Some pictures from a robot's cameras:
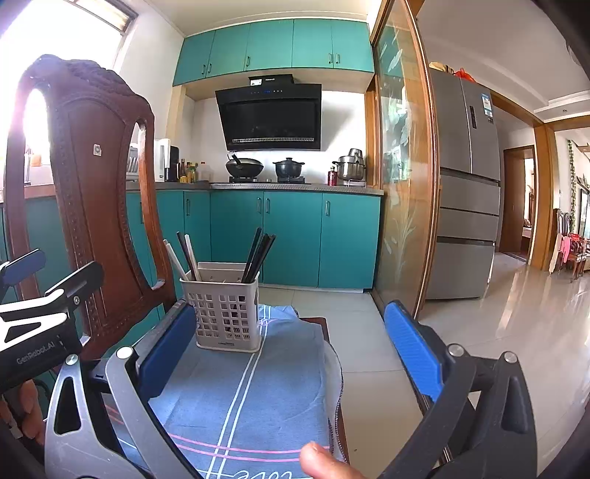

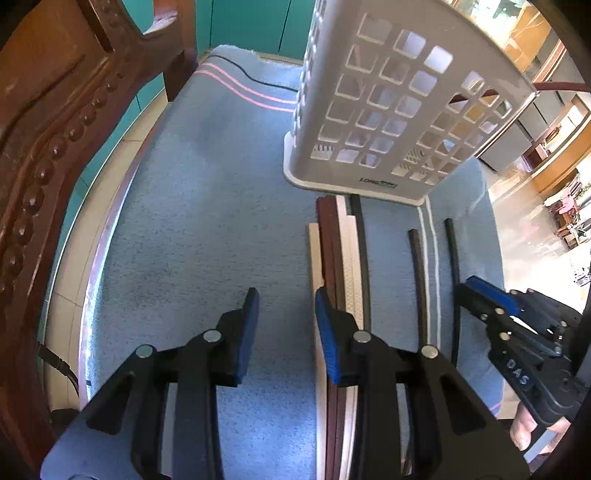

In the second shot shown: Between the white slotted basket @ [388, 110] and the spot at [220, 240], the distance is 5 inches.
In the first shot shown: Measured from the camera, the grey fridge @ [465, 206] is 52 inches away.
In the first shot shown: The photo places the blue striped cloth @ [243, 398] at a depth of 12 inches.
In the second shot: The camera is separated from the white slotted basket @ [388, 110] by 4 inches.
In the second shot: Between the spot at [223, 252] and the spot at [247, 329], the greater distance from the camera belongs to the spot at [223, 252].
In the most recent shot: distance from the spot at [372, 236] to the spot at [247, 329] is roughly 5 inches
